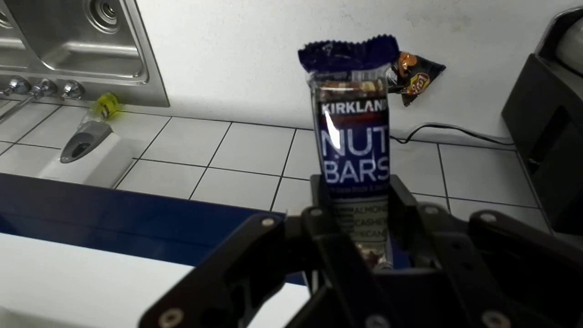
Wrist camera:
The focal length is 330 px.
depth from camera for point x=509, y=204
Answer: 78.4 cm
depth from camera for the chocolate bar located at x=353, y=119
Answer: 13.6 cm
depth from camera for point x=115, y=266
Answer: 33.6 cm
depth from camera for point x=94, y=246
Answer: 32.6 cm
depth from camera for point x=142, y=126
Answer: 103.6 cm
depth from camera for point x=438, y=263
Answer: 9.3 cm
